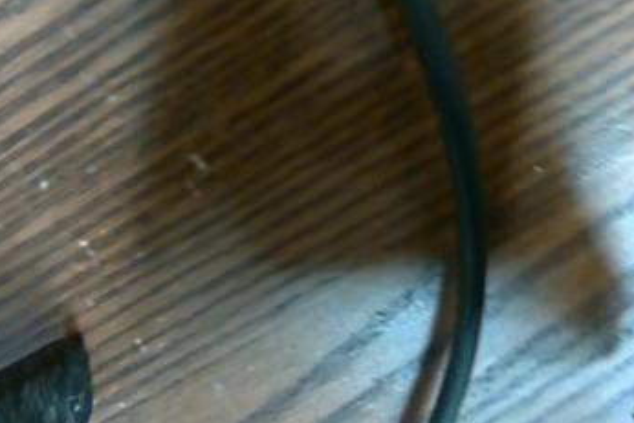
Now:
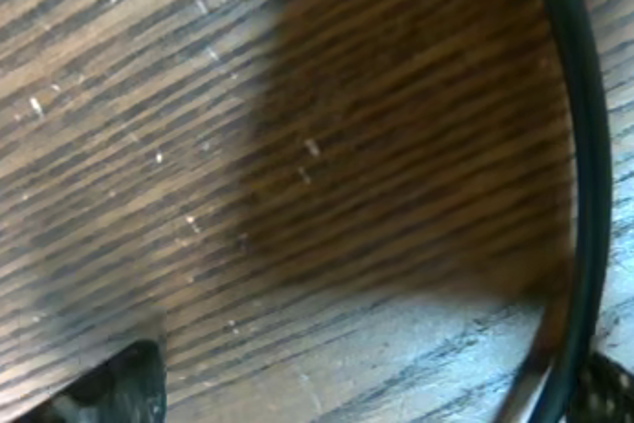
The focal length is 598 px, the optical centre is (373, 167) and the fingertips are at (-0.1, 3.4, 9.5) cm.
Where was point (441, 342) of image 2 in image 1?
[347, 337]
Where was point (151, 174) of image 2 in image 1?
[37, 202]
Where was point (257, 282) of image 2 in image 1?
[159, 299]
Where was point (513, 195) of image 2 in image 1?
[399, 190]
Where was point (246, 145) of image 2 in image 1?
[132, 165]
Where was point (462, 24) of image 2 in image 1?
[330, 32]
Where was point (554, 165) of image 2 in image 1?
[433, 159]
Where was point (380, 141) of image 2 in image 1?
[264, 150]
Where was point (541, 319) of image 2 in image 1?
[439, 305]
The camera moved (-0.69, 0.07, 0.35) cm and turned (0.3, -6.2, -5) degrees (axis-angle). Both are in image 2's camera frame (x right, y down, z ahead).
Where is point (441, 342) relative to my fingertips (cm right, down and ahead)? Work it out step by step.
Match in image 1: (347, 337)
Lens distortion: small
Corrected for the turn = (347, 337) rotated by (-0.3, 6.2, 5) degrees = (397, 340)
Disparity in x = 397 − 441 = -44 px
Pixels from centre = 397 − 373 = 24 px
Depth = (focal length × move right − pixels from centre × move ahead) / disparity = (598 × (-0.69) − 24 × 0.35) / (-44) = (-412.62 − 8.4) / (-44) = -421.02 / (-44) = 9.6 cm
Right of the camera = (x − centre x) × depth / focal length = (441 − 373) × 9.6 / 598 = 1.1 cm
Down from the camera = (y − centre y) × depth / focal length = (342 − 167) × 9.6 / 598 = 2.8 cm
Offset = (right, down, depth) − fingertips = (1.1, 2.8, 9.6) − (-0.1, 3.4, 9.5) = (1.2, -0.6, 0.1) cm
If I closed now, would that point be between the fingertips? yes
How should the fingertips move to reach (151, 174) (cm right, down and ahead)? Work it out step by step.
Match in image 1: (37, 202)
Lens distortion: small
Corrected for the turn = (37, 202) rotated by (-0.3, 6.2, 5) degrees = (116, 178)
Disparity in x = 116 − 151 = -35 px
Pixels from centre = 116 − 373 = -257 px
Depth = (focal length × move right − pixels from centre × move ahead) / disparity = (598 × (-0.69) − (-257) × 0.35) / (-35) = (-412.62 − (-89.95)) / (-35) = -322.67 / (-35) = 9.2 cm
Right of the camera = (x − centre x) × depth / focal length = (151 − 373) × 9.2 / 598 = -3.4 cm
Down from the camera = (y − centre y) × depth / focal length = (174 − 167) × 9.2 / 598 = 0.1 cm
Offset = (right, down, depth) − fingertips = (-3.4, 0.1, 9.2) − (-0.1, 3.4, 9.5) = (-3.3, -3.3, -0.3) cm
If I closed now, would that point be between the fingertips? no
